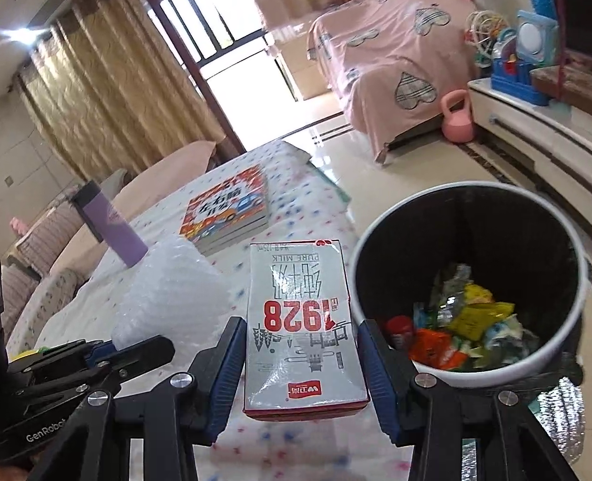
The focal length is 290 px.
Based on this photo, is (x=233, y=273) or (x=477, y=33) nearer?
(x=233, y=273)

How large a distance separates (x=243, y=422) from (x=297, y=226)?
0.248 metres

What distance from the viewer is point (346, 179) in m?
1.452

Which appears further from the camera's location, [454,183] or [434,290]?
[434,290]

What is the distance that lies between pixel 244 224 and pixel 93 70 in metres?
2.487

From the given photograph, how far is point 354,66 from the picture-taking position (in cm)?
131.9

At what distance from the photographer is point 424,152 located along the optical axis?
4.262 feet

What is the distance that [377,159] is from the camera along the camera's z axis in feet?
4.436

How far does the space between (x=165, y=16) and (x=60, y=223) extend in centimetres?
190.0

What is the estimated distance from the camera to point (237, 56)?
309.7 cm

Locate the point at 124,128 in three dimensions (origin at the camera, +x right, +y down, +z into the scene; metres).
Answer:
(-1.455, -0.958, 2.050)

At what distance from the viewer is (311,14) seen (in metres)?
2.634

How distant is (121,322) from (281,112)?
346.0 cm

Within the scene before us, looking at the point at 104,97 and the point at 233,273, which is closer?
the point at 233,273

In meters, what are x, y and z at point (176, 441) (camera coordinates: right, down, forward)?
(-0.028, 0.047, 0.052)

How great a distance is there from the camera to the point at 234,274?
1.193ft

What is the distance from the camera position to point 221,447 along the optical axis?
188 mm

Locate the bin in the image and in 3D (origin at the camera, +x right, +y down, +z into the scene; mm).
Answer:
[532, 358], at (136, 67, 117)

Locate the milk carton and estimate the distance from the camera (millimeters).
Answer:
(302,327), 112 millimeters
